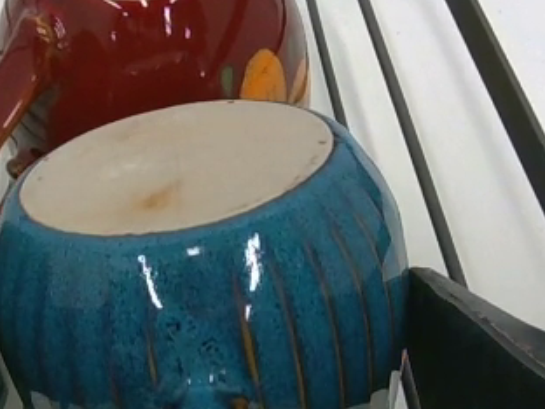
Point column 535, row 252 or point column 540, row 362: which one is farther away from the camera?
Point column 535, row 252
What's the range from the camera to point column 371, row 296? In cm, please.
11.9 centimetres
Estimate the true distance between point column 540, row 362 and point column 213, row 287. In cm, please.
4.7 centimetres
